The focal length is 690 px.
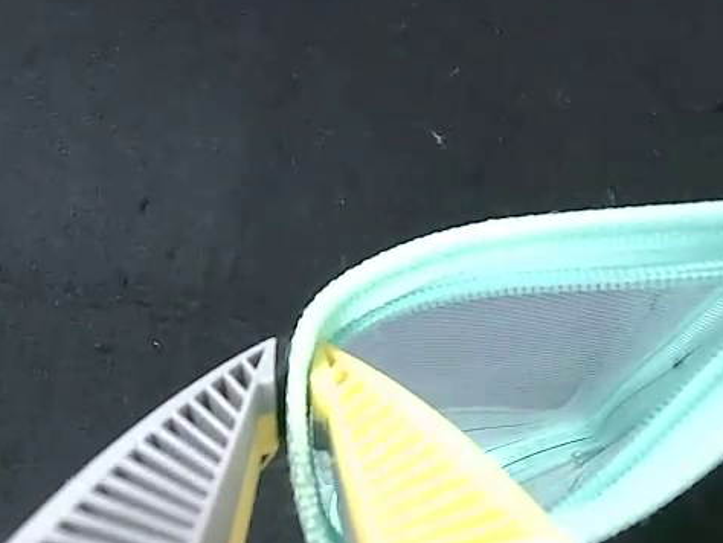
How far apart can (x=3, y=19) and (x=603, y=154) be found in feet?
0.914

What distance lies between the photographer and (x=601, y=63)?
320 mm

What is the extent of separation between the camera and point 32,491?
0.274m

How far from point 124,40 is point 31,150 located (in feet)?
0.214

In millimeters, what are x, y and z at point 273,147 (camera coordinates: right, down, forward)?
(-39, -55, 305)

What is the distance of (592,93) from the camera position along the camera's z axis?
31.8 cm

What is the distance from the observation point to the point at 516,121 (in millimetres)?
313

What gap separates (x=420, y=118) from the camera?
1.020 feet

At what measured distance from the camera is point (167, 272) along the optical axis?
292 mm

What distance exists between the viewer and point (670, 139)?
1.035ft

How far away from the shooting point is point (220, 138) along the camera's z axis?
0.998 ft

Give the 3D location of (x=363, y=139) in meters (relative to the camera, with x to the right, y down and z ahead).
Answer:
(0.001, -0.059, 0.307)

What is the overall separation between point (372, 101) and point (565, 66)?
89mm

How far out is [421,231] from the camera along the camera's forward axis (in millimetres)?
301

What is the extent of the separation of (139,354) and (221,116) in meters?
0.110

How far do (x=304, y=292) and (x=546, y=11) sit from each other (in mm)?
172

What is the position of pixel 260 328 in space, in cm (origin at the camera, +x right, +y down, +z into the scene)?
(-4.3, 2.4, 29.0)
